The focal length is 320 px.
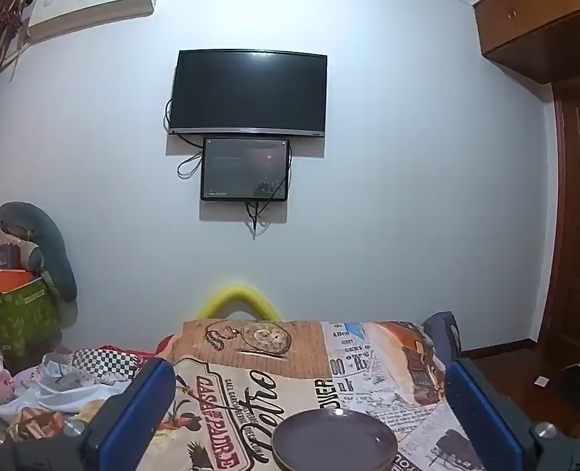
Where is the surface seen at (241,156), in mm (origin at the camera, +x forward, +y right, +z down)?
(1409, -218, -354)

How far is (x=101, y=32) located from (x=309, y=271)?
1.774 meters

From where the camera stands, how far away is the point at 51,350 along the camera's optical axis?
4.295 feet

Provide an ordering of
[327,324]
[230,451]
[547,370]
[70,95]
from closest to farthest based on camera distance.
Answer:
[230,451] → [327,324] → [70,95] → [547,370]

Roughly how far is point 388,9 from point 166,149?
4.817 feet

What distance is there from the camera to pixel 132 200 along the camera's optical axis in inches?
56.22

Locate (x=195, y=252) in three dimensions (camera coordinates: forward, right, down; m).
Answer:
(1.495, -0.453, 0.077)

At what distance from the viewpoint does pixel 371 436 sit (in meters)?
0.438

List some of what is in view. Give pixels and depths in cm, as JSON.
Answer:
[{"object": "dark purple plate", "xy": [334, 447], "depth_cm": 41.9}, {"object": "newspaper-print cloth", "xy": [226, 402], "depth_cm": 54.7}]

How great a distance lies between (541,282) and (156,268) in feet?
8.154

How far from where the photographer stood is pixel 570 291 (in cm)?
152.6

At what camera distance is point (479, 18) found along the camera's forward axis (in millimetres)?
1503

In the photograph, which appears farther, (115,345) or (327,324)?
(115,345)

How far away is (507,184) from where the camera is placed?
5.570 feet

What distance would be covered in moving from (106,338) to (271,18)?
188.7 centimetres

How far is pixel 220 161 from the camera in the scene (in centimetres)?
139.9

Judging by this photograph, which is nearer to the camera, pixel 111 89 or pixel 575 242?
pixel 111 89

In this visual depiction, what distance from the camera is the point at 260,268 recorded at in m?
1.545
